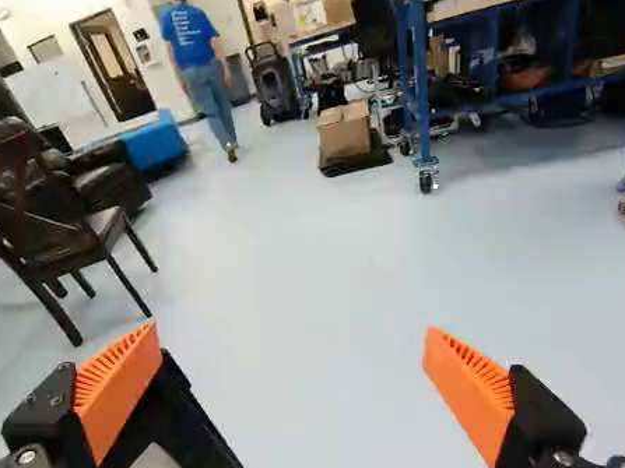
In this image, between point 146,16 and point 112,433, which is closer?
point 112,433

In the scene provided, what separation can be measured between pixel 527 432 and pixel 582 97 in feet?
9.367

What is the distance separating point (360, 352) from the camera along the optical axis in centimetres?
109.0

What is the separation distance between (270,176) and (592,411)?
249.2cm

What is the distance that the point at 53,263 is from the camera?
1.345 metres

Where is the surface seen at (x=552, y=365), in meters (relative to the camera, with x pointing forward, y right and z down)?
(0.907, 0.659, 0.362)

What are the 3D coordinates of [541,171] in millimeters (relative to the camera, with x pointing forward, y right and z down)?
(1855, 1227, -331)

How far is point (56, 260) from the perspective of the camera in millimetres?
1341

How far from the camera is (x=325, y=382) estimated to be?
1.019 m

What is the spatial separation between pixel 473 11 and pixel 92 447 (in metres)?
2.064

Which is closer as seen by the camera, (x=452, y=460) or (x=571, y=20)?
(x=452, y=460)

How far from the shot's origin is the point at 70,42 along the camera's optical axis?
18.284 ft

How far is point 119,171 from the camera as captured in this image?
258.3 centimetres

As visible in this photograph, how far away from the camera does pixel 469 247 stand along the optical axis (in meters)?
1.433

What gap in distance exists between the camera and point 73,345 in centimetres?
146.6

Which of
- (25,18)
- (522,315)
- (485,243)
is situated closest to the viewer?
(522,315)

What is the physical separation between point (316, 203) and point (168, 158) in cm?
213.8

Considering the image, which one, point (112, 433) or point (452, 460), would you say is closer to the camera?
point (112, 433)

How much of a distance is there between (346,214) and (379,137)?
1159 millimetres

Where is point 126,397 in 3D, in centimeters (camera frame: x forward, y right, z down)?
(13.3, -7.9, 7.0)

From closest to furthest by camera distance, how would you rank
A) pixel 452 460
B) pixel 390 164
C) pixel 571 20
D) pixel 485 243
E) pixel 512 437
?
pixel 512 437, pixel 452 460, pixel 485 243, pixel 571 20, pixel 390 164

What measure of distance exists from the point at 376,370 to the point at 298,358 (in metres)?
0.272

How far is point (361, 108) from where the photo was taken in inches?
109.06
